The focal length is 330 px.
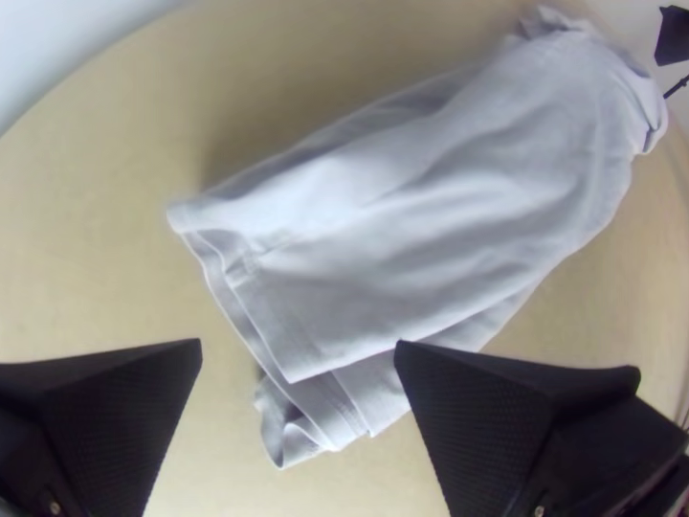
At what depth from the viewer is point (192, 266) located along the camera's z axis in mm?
173

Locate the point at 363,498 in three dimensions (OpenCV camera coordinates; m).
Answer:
(0.017, 0.143, 0.160)

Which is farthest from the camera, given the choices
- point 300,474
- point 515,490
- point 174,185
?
point 174,185

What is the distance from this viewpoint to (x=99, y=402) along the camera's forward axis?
0.151 ft

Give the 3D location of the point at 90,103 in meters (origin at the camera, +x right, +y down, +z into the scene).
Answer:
(-0.195, -0.127, 0.182)

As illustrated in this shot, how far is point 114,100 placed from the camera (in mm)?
186

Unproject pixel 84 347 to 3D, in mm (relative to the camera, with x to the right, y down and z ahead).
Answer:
(-157, 55, 151)

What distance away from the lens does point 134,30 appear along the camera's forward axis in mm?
211

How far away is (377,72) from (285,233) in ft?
0.491

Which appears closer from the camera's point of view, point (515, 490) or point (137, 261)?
point (515, 490)

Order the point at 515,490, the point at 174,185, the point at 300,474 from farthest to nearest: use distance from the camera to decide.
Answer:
the point at 174,185, the point at 300,474, the point at 515,490

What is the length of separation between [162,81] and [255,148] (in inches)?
4.01

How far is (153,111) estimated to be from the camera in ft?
0.620

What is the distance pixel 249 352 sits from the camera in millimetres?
169

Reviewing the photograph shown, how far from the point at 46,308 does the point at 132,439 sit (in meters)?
0.173

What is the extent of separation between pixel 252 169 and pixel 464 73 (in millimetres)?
202

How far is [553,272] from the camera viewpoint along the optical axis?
0.210 metres

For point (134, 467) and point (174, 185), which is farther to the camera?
point (174, 185)

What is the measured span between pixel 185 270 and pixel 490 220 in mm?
179

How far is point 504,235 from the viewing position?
17.9 centimetres

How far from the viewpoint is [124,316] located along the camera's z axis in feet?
0.525

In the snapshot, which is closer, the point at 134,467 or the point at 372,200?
the point at 134,467

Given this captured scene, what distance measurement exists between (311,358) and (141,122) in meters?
0.195
